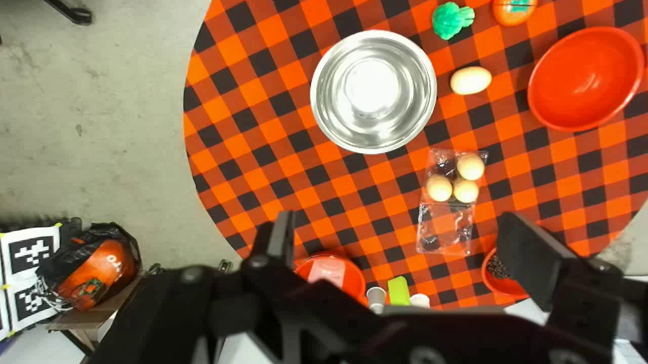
The distance separating the silver bowl at x=373, y=98 and the checked worktop at x=264, y=151 is roughly 24.1 cm.
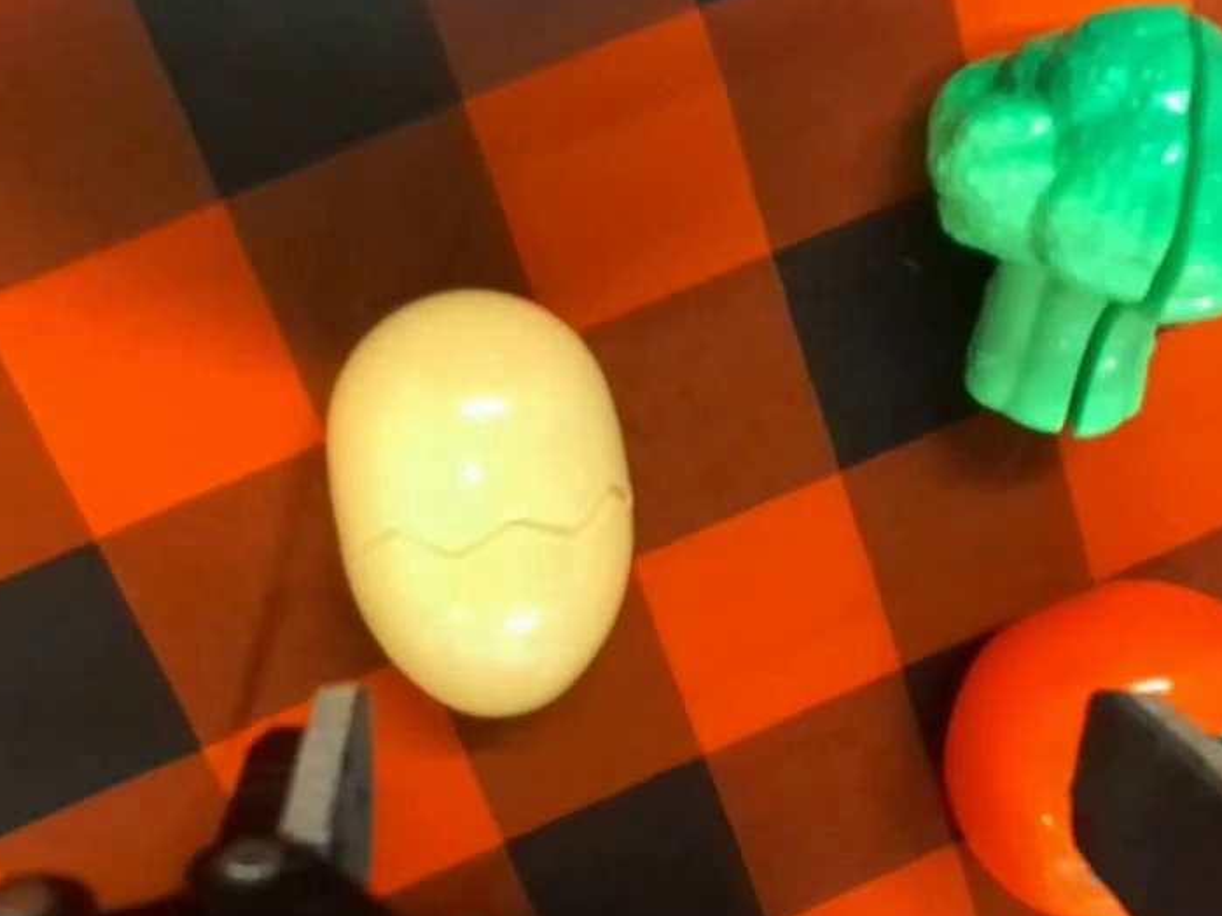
The distance separating the egg at x=485, y=500 and the green broccoli at x=1105, y=205 is roughly 9.2 cm.
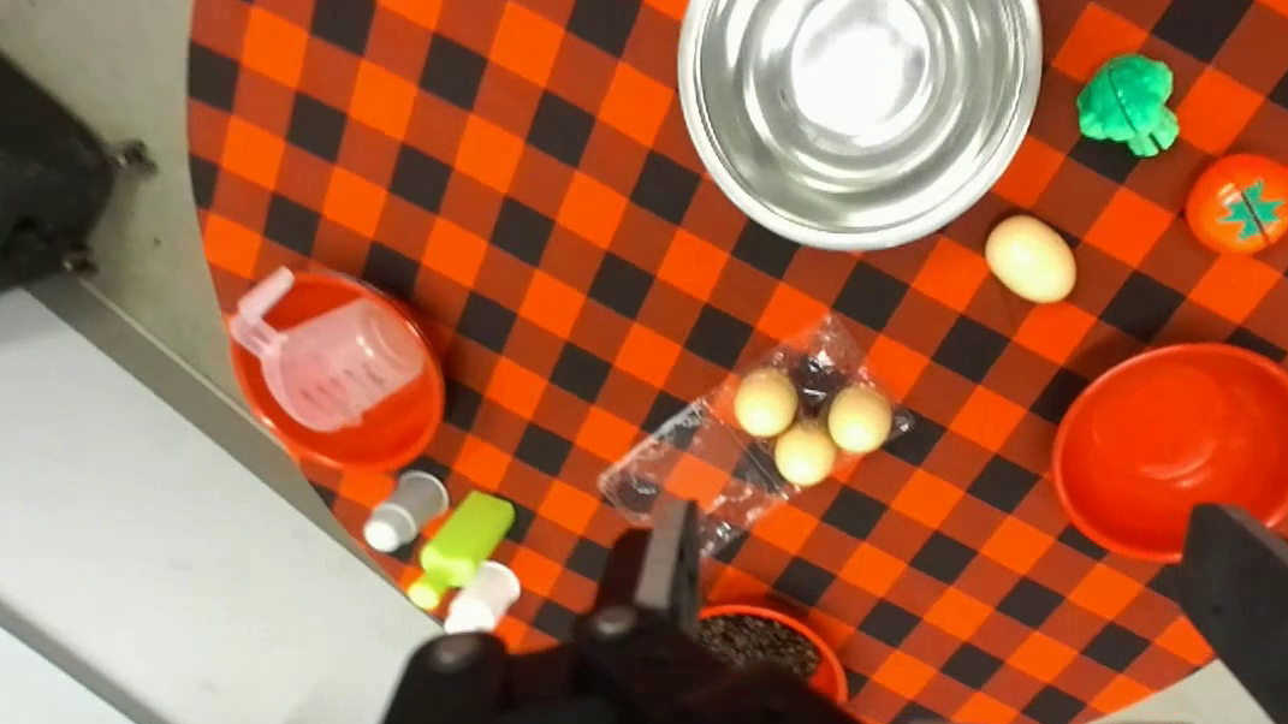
The distance separating the red bowl at x=1183, y=446 and the green broccoli at x=1129, y=105 is roughly 25.5 cm.
